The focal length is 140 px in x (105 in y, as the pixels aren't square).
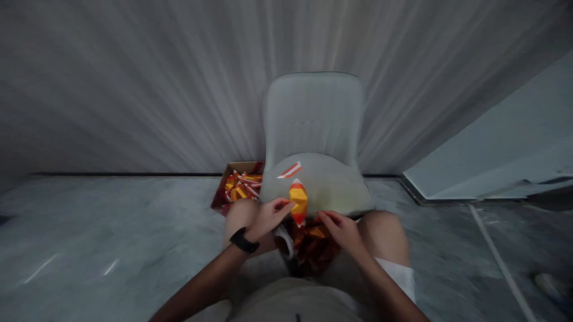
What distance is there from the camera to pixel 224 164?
1093mm

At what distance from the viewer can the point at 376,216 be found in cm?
43.5

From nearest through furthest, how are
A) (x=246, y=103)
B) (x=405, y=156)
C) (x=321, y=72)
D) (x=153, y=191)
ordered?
(x=321, y=72), (x=246, y=103), (x=405, y=156), (x=153, y=191)

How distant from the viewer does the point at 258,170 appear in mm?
1030

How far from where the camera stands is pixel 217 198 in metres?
0.78

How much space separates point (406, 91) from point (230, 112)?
0.78 metres

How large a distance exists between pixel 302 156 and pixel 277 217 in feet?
1.49

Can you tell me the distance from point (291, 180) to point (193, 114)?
25.07 inches

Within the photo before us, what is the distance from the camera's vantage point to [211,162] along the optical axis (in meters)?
1.08

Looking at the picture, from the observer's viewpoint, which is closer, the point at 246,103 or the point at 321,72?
the point at 321,72

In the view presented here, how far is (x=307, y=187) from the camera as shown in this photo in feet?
1.93

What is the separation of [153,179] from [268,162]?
4.801 ft

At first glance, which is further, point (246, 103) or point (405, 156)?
point (405, 156)

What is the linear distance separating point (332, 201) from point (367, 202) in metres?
0.14

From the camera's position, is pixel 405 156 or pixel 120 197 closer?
pixel 405 156

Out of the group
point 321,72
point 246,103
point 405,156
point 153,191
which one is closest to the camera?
point 321,72

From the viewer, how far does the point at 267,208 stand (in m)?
0.35

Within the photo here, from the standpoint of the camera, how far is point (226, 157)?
1009mm

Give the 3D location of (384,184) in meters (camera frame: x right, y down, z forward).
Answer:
(0.769, 0.241, 1.082)

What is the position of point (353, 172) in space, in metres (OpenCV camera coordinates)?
(0.326, 0.071, 0.660)

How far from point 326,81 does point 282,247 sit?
815 mm

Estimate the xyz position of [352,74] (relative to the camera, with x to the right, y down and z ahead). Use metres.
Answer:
(0.250, -0.424, 0.515)

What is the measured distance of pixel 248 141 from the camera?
84.6 cm
